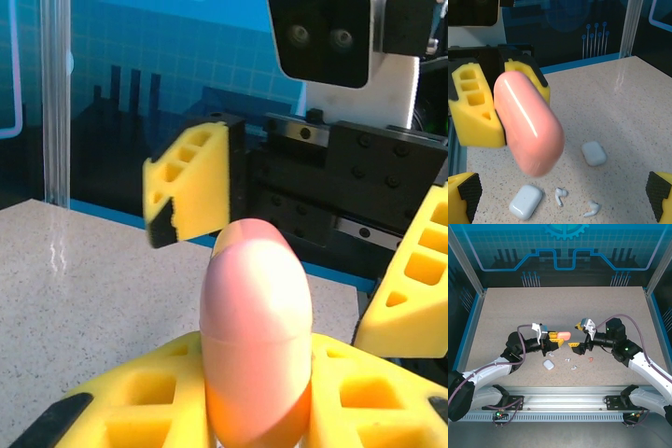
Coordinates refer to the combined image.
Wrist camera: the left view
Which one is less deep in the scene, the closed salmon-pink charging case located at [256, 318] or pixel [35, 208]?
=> The closed salmon-pink charging case located at [256, 318]
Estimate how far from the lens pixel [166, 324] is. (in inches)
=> 19.8 in
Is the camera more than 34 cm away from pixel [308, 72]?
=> No
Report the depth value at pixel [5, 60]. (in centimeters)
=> 67.4 cm
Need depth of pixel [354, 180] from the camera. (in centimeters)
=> 16.6 cm
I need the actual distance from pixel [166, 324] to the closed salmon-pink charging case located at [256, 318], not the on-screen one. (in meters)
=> 0.467 m
